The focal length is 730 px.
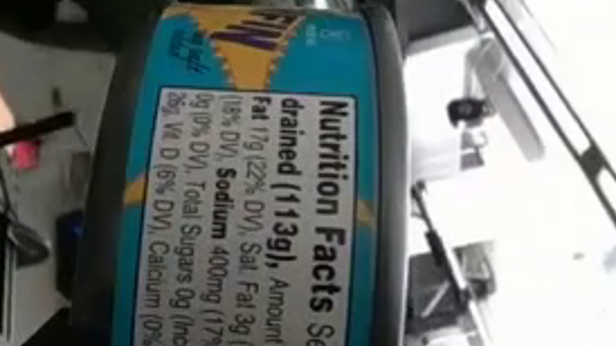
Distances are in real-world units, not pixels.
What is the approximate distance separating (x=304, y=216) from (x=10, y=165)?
0.66 metres

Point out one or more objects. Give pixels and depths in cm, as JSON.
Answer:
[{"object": "teal-labelled can", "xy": [255, 272], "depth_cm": 8.3}]

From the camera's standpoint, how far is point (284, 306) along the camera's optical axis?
8.2cm

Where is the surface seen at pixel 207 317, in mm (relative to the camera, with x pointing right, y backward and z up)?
(-11, -81, -16)

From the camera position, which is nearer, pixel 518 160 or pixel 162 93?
pixel 162 93

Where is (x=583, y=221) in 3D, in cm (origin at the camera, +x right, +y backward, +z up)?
(131.5, -399.9, -24.9)

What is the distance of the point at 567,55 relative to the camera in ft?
14.02

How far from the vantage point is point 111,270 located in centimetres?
8.1

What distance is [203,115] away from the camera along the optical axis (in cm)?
8.9

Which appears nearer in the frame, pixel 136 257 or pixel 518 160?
pixel 136 257

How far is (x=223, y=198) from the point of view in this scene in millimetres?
84

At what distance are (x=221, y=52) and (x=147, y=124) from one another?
0.01 meters

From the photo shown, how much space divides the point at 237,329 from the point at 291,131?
0.95 inches

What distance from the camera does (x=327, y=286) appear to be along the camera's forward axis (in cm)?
8.3

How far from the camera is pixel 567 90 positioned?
427.9 cm

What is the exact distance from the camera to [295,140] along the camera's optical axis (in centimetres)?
8.8

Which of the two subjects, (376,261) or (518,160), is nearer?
(376,261)

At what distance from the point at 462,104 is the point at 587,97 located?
1.967 feet
